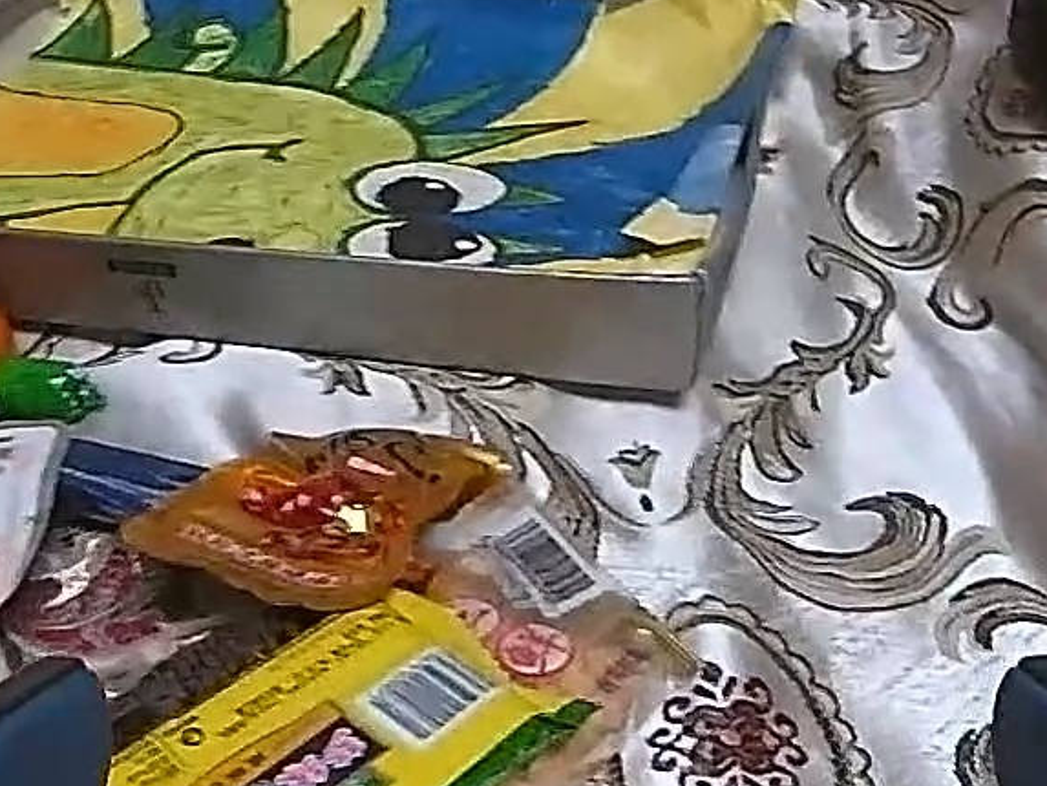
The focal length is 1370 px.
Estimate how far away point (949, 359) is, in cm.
41.5
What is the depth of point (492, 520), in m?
0.318
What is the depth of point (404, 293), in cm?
38.0
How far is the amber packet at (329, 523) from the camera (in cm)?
31.8
